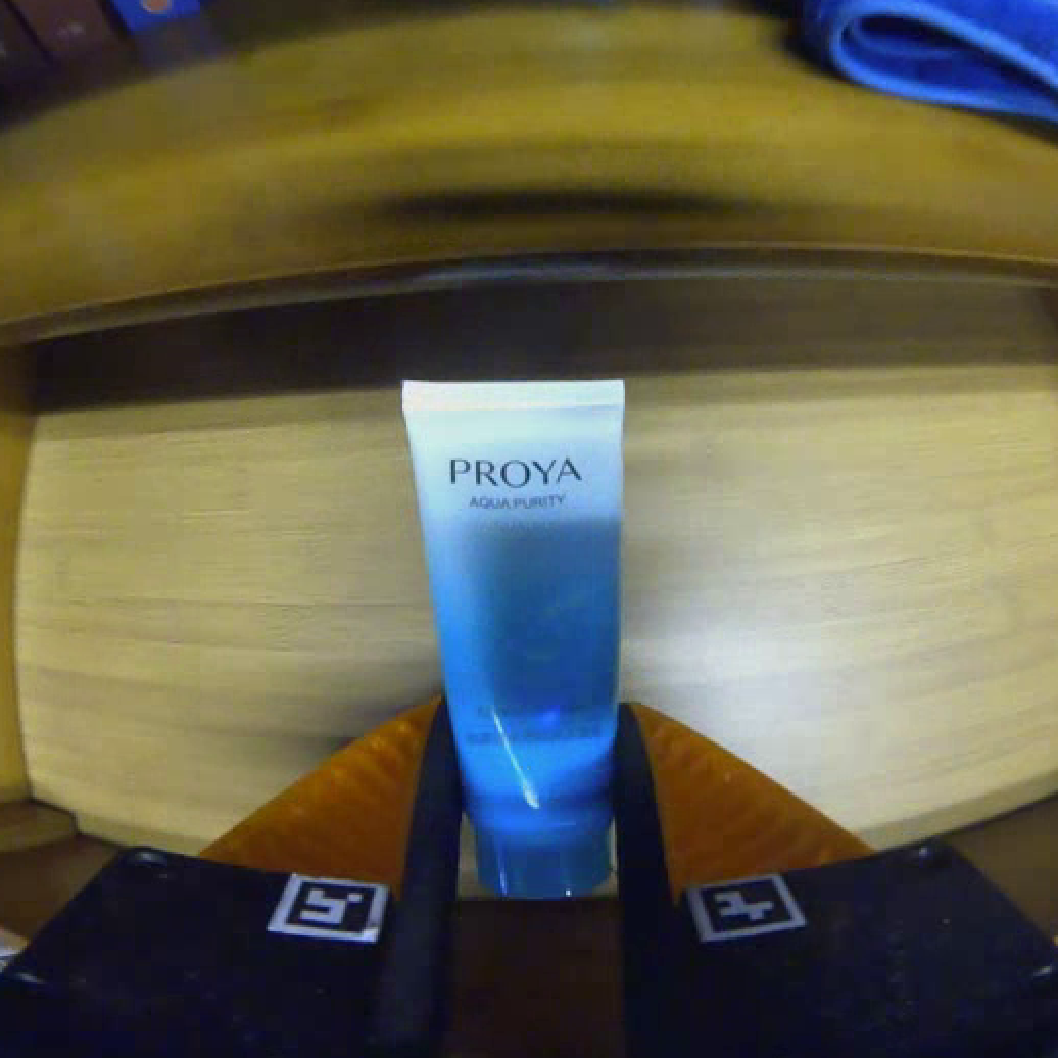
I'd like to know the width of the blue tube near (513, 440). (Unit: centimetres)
Just about 3.1 cm.

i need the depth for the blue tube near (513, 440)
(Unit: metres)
The depth is 0.101 m.

